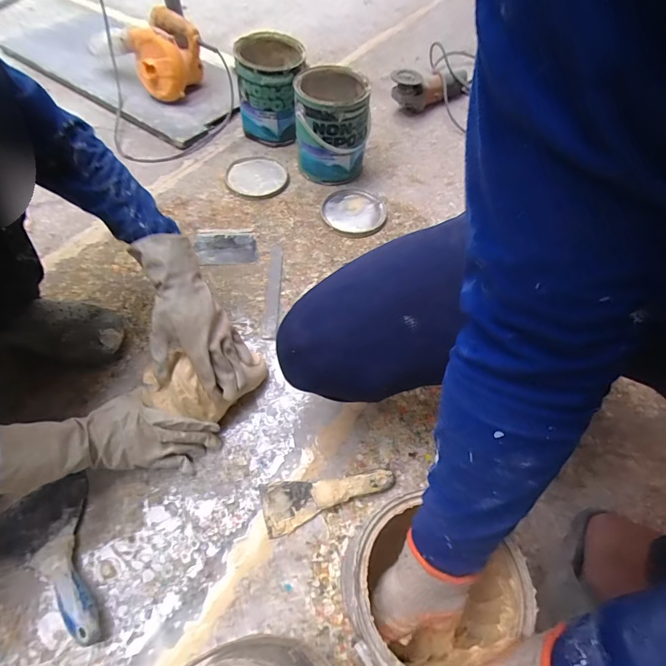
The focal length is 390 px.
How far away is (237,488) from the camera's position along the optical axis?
22.69 inches

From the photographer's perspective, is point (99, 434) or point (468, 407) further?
point (99, 434)

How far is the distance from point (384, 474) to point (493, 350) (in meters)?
0.372

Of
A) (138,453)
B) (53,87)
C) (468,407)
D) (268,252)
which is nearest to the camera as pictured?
(468,407)

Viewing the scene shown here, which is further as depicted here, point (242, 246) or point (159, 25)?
point (159, 25)

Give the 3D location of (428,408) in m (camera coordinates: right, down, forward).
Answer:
(0.162, 0.127, 0.653)

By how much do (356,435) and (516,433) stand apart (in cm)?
38.2

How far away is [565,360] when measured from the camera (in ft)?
0.742

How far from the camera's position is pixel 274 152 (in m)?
1.052

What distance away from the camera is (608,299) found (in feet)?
0.629

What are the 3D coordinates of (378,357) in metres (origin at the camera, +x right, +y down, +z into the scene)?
(0.050, 0.026, 0.419)

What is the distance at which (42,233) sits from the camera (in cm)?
89.4

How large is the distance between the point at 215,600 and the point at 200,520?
0.102 meters

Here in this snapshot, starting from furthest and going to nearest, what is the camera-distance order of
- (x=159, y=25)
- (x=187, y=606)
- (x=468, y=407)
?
(x=159, y=25) > (x=187, y=606) > (x=468, y=407)

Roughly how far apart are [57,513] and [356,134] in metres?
0.915

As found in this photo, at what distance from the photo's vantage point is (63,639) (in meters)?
0.480

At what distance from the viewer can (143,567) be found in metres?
0.522

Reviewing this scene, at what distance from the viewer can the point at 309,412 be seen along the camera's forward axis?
25.14 inches

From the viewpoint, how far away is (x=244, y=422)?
24.89 inches

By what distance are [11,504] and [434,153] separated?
119.0cm

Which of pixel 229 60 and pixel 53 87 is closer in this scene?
pixel 53 87

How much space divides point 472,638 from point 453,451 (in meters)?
0.302

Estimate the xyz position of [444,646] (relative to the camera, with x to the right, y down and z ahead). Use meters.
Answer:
(0.131, 0.367, 0.452)
